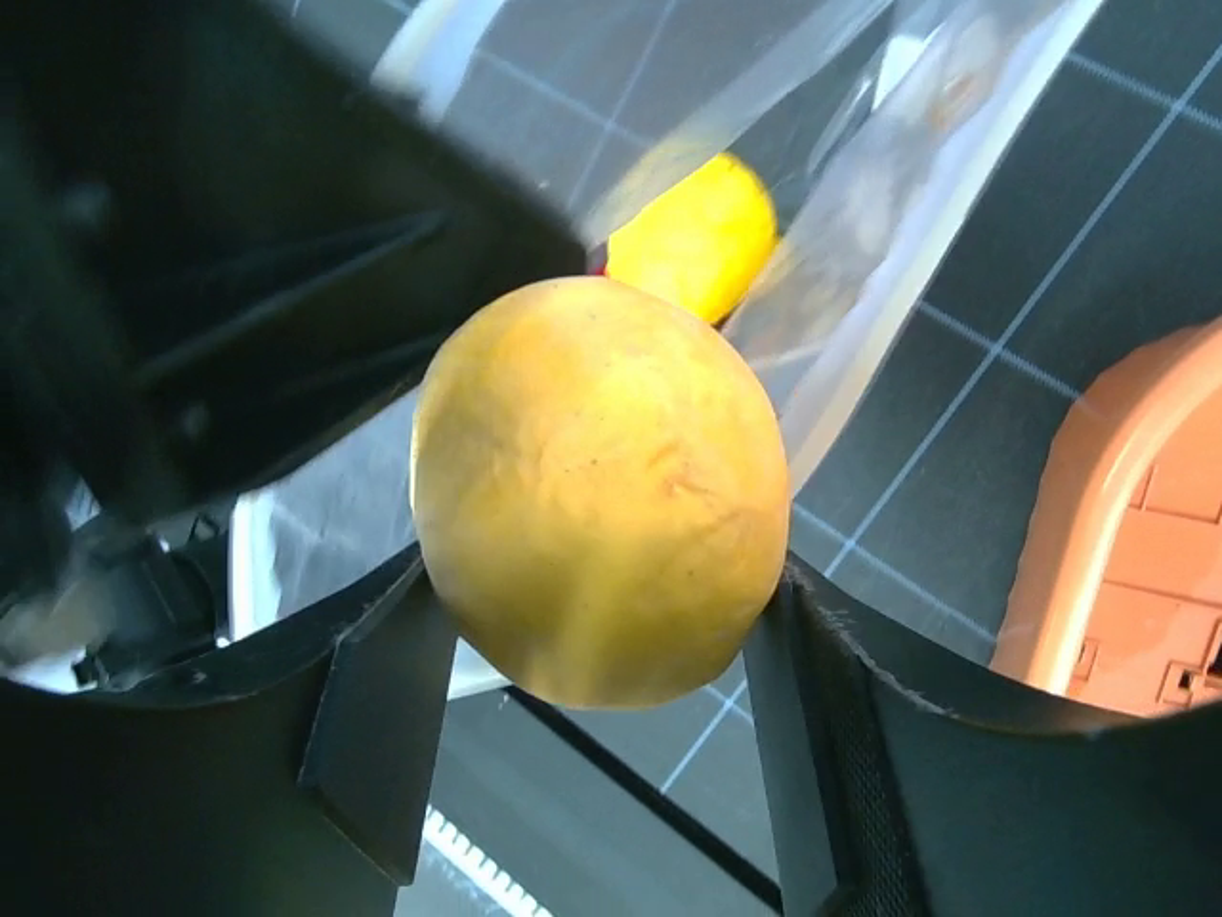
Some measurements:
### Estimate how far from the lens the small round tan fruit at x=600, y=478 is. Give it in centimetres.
about 9.6 cm

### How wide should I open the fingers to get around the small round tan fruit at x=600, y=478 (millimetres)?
about 54 mm

